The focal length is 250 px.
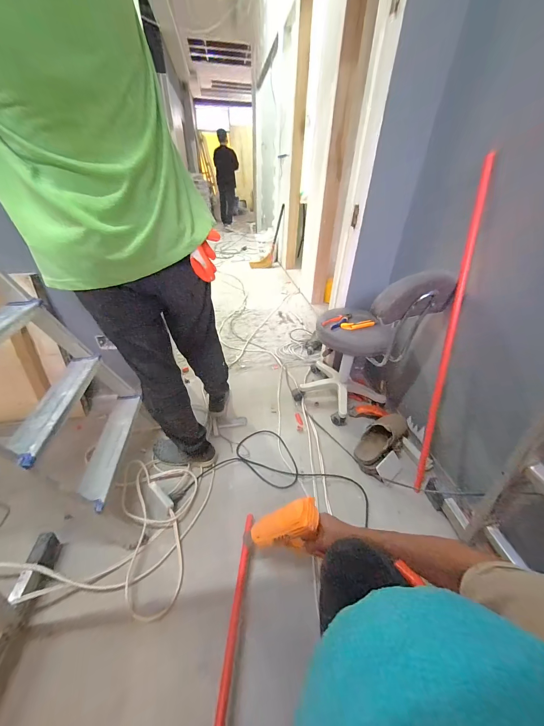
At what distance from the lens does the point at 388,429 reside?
98.4 cm

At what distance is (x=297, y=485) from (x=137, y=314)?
771 mm

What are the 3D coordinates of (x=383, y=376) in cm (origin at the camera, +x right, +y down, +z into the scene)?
(55.1, 6.9, 125.7)

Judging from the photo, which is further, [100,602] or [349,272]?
[349,272]

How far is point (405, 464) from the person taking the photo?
1.01 m

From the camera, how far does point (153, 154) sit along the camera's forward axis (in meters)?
0.48

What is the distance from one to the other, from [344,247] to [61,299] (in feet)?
3.96

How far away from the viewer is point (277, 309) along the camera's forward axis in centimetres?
241.3

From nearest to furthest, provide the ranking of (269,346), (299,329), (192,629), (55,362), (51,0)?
1. (51,0)
2. (192,629)
3. (55,362)
4. (269,346)
5. (299,329)

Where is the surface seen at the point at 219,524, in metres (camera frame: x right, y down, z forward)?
(-0.160, 0.495, 0.778)

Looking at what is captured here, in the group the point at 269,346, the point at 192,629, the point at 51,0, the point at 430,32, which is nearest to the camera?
the point at 51,0

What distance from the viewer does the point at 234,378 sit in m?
1.48

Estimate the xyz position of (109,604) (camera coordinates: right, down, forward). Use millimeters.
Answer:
(-407, 605, 638)

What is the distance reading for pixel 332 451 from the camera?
1.04 m

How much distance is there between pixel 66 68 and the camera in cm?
37.1

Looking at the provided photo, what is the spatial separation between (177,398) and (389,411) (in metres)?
0.97

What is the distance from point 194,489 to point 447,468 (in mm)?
919

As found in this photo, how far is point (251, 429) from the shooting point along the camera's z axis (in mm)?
1139

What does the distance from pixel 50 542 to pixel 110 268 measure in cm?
77.5

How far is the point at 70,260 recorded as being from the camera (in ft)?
1.57

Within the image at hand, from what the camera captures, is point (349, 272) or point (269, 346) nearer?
point (349, 272)

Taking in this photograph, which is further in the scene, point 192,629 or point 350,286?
point 350,286

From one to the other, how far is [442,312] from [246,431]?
0.89 meters
